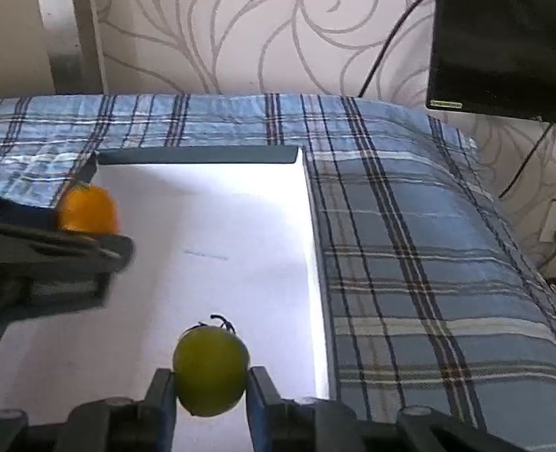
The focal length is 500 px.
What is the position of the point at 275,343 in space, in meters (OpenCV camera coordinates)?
(-0.001, 0.064, 0.272)

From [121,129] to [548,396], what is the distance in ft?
1.516

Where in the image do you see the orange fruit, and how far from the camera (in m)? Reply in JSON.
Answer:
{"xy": [90, 210], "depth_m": 0.225}

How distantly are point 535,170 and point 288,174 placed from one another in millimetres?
553

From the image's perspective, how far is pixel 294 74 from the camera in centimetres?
68.6

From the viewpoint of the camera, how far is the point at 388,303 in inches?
12.11

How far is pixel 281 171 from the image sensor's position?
397 millimetres

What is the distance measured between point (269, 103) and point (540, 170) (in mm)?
491

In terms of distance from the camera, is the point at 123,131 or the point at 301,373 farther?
the point at 123,131

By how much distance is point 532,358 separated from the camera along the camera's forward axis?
263 mm

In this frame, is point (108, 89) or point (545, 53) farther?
point (108, 89)

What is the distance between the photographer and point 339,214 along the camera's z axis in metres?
0.390

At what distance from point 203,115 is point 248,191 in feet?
0.572

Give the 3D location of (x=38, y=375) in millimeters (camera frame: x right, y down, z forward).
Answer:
(-128, 80, 241)

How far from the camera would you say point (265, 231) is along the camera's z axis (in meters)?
0.360

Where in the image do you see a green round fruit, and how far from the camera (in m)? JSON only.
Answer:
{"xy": [211, 373], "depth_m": 0.134}

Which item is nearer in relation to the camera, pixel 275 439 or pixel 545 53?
pixel 275 439

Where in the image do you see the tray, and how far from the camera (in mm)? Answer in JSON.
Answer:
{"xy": [199, 156], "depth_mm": 396}

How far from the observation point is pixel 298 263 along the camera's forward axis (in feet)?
1.088

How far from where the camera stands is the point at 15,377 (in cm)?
23.1
